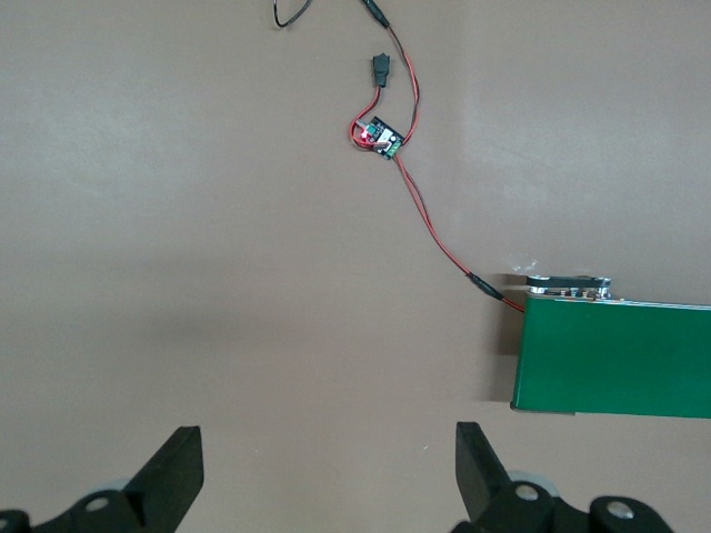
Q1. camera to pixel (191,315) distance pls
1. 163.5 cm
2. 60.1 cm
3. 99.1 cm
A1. 2

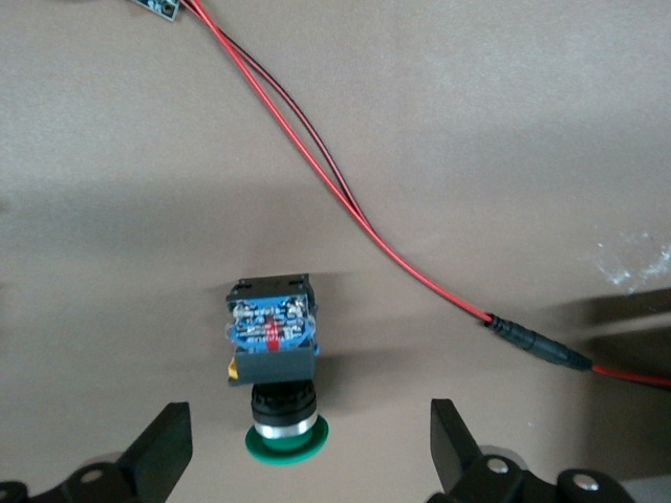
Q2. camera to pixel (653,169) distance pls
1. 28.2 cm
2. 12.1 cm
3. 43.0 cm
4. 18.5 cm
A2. 4

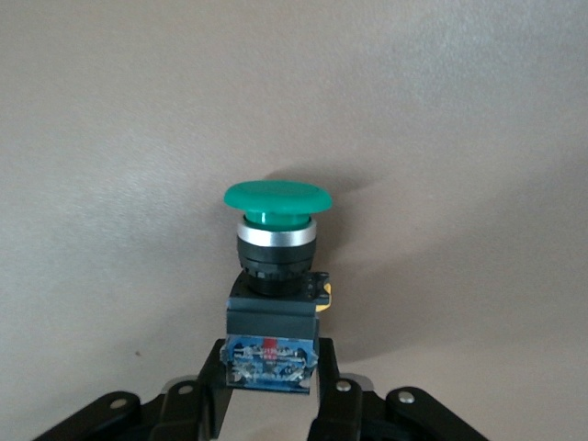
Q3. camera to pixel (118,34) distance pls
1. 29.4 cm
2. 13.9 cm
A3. 2

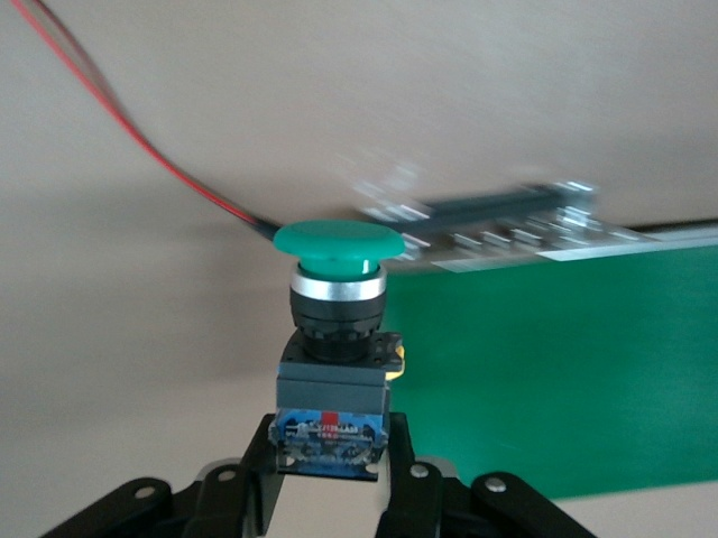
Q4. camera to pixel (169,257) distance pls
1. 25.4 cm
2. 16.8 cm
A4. 1

